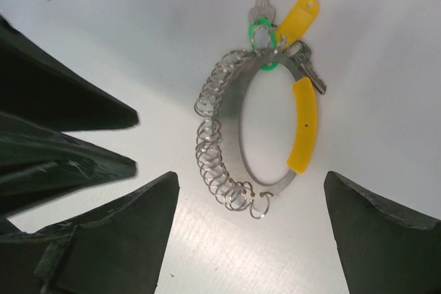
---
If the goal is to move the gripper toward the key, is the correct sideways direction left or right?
Right.
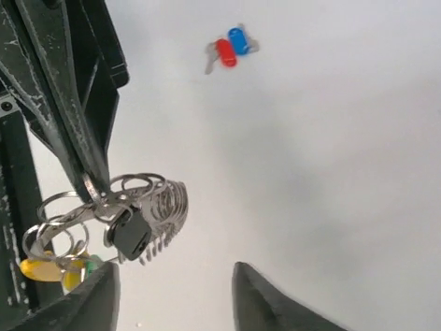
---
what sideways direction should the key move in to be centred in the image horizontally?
Right.
